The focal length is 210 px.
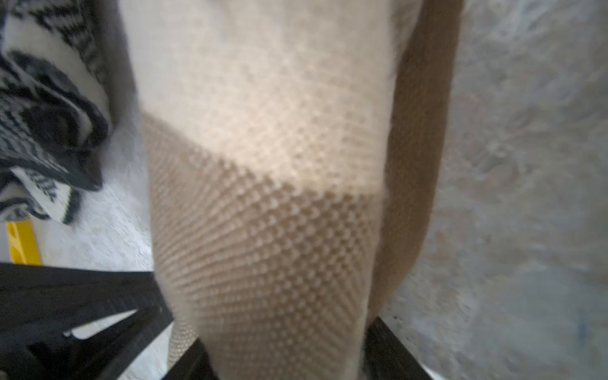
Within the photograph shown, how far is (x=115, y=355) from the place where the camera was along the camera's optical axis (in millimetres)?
116

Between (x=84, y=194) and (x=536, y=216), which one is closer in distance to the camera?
(x=536, y=216)

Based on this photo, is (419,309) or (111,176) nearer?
(419,309)

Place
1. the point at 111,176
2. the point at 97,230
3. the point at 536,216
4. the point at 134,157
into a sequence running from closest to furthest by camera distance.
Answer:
the point at 536,216 → the point at 134,157 → the point at 111,176 → the point at 97,230

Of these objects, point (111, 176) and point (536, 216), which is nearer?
point (536, 216)

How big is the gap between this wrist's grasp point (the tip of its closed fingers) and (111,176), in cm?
21.1

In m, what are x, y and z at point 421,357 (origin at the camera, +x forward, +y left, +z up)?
(0.092, -0.053, -0.065)

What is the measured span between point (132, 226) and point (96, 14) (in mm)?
161

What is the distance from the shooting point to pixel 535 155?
0.07 m

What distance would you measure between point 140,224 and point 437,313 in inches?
8.63

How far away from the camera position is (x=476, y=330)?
81 mm

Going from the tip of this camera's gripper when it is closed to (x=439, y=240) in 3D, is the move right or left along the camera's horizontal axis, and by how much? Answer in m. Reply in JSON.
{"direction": "right", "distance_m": 0.055}

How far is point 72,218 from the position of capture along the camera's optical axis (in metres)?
0.25

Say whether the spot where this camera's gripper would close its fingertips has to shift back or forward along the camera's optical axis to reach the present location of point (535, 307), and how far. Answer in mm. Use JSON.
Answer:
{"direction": "back", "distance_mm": 22}

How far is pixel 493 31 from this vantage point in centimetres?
6.8

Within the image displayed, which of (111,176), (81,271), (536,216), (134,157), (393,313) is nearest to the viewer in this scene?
(536,216)

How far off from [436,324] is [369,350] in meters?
0.03

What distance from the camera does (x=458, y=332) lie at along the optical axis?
84 millimetres

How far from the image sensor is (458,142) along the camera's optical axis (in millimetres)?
77

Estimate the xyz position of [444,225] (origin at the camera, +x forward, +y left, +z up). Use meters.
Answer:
(0.082, -0.056, -0.011)

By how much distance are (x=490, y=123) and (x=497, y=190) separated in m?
0.02

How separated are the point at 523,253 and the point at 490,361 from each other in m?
0.04

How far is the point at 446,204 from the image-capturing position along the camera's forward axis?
3.18 inches

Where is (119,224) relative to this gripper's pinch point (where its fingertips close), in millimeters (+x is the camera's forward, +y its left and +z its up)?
(109, 172, 25)

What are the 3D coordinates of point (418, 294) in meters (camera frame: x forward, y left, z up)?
(0.089, -0.051, -0.039)

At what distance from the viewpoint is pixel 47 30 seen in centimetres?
12.1
